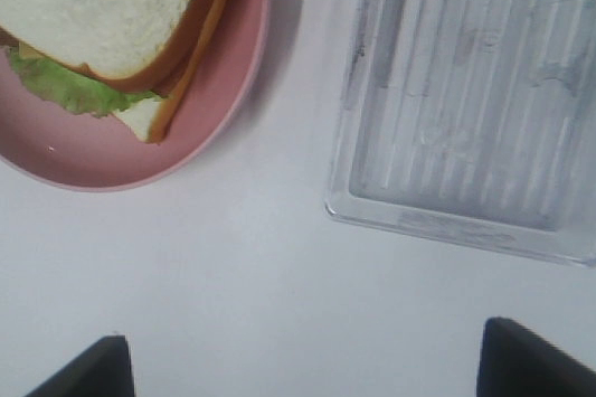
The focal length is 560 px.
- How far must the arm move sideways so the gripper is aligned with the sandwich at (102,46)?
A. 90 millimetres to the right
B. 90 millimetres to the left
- B
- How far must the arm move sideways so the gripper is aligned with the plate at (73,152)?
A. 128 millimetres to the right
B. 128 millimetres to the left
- B
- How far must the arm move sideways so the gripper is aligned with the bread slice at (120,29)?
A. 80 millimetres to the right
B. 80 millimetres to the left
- B
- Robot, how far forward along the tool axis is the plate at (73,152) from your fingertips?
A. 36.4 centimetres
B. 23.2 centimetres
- B
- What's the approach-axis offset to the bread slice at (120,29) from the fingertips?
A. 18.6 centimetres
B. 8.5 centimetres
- A
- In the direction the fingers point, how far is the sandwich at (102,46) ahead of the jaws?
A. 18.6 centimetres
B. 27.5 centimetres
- A
